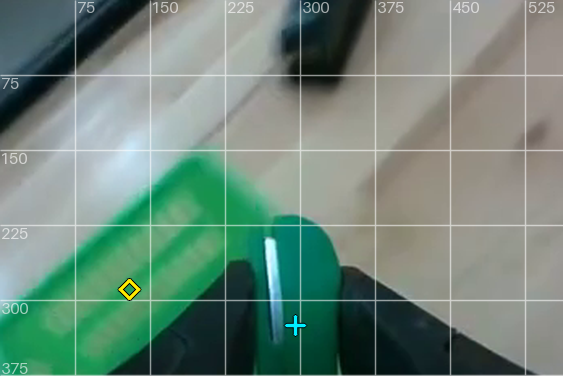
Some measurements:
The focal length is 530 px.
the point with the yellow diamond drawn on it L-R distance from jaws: 7 cm to the left
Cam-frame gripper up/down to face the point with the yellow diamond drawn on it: Down
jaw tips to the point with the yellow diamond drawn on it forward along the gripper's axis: 12 cm
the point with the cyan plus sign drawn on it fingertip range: 2 cm
